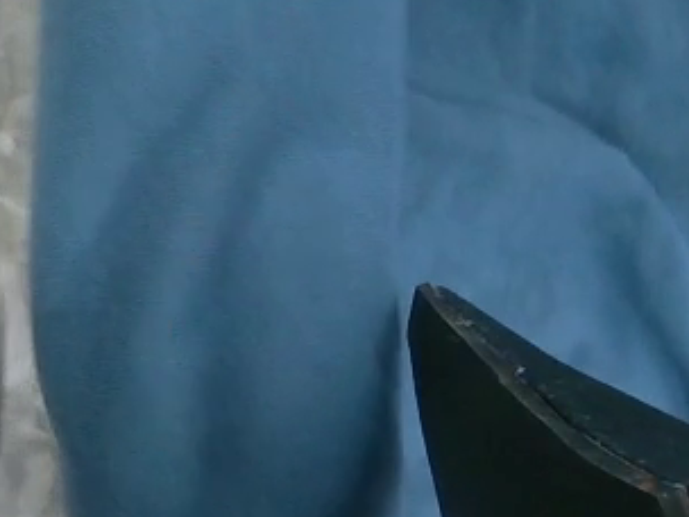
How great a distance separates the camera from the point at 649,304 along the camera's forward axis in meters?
0.226

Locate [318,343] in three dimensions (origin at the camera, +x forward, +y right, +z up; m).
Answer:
(0.139, -0.004, -0.013)

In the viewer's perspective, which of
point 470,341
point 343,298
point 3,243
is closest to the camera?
point 470,341

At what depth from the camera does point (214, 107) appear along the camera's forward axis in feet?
0.438

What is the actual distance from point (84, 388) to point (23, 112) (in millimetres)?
64

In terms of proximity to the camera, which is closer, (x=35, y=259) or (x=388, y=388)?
(x=35, y=259)

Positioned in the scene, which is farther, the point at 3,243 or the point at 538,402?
the point at 3,243

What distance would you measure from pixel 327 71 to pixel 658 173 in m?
0.112

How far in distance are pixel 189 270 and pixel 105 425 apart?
2.6 cm

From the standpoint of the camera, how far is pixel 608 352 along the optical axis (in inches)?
8.87

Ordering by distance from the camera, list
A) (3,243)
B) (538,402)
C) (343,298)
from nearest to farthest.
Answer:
(538,402) < (343,298) < (3,243)

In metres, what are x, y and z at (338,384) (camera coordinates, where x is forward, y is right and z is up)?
(0.141, -0.001, -0.019)

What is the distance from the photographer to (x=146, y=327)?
12.9 cm

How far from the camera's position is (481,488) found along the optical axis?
114 millimetres

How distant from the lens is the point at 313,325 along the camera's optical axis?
0.457 ft

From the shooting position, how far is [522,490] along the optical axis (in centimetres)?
10.0

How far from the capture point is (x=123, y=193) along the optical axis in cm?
12.9

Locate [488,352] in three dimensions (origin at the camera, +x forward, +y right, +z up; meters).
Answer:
(0.115, 0.017, -0.012)

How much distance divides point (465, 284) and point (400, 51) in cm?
6.9

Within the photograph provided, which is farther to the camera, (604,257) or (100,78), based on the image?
(604,257)

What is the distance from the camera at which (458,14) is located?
198 millimetres

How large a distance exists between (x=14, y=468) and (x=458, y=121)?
0.392 feet

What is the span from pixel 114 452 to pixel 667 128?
0.157 meters
